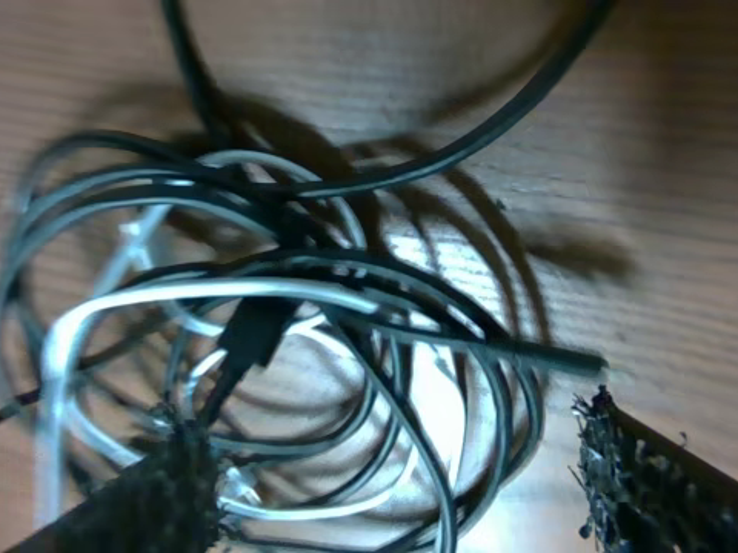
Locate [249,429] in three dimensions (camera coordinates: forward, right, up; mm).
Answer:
(194, -46, -59)

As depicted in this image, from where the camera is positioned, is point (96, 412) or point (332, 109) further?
point (96, 412)

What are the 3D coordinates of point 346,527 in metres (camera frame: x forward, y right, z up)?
(0.204, -0.009, -0.103)

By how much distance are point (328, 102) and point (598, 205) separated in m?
0.07

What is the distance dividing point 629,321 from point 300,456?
0.12 metres

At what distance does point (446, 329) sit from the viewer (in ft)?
0.42

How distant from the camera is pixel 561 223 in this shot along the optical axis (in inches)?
4.91

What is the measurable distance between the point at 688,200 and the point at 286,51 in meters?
0.10

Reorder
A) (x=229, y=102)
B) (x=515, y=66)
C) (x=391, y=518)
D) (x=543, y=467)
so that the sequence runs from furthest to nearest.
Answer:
1. (x=391, y=518)
2. (x=543, y=467)
3. (x=229, y=102)
4. (x=515, y=66)

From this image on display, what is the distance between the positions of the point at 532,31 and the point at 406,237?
0.06m

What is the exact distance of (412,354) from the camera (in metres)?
0.15

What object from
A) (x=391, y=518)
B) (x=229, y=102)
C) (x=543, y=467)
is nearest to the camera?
(x=229, y=102)

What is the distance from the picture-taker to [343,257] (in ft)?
0.41

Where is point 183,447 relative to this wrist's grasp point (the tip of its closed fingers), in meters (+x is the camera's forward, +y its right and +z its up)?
(-0.009, -0.034, 0.005)

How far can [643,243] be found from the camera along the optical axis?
121 mm

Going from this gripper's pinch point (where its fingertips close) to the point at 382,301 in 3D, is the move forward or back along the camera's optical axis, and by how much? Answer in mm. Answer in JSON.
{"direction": "forward", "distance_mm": 29}

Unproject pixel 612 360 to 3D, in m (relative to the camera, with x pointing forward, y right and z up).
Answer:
(0.138, 0.069, -0.024)

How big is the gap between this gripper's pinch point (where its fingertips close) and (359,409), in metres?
0.07

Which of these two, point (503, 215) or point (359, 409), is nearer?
point (503, 215)

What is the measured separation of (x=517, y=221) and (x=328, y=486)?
0.13 meters

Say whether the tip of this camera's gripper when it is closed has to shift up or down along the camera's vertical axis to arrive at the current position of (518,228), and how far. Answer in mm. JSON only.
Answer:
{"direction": "up", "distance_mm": 47}

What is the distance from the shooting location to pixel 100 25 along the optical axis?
0.14 meters

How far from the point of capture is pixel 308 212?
142 millimetres

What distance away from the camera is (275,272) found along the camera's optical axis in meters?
0.13

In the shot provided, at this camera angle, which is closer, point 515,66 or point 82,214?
point 515,66

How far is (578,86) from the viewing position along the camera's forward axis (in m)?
0.11

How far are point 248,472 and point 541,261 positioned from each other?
0.14m
